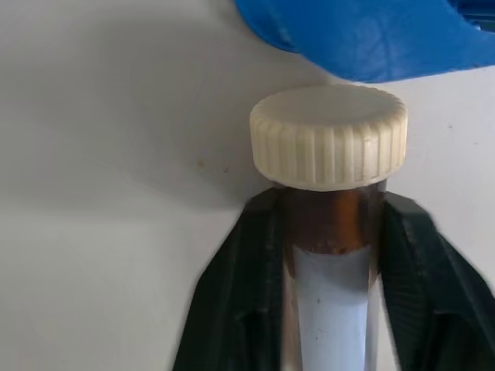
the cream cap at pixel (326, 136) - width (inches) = 1.3
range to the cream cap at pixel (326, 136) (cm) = 6.9
